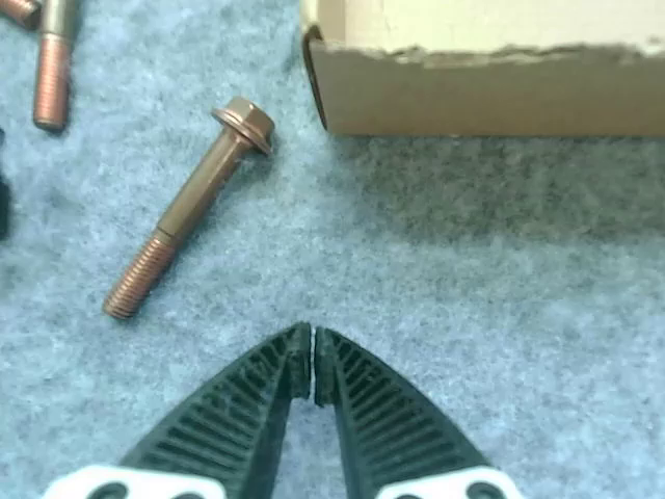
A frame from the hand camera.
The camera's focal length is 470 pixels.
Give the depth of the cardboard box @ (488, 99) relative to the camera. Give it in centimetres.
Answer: 11.3 cm
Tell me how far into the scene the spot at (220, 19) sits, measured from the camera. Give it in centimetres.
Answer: 15.5 cm
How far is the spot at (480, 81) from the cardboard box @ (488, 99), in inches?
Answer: 0.4 in
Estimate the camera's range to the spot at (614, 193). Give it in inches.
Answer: 5.5 in
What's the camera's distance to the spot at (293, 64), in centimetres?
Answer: 15.1 cm
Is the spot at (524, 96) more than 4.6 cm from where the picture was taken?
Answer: Yes
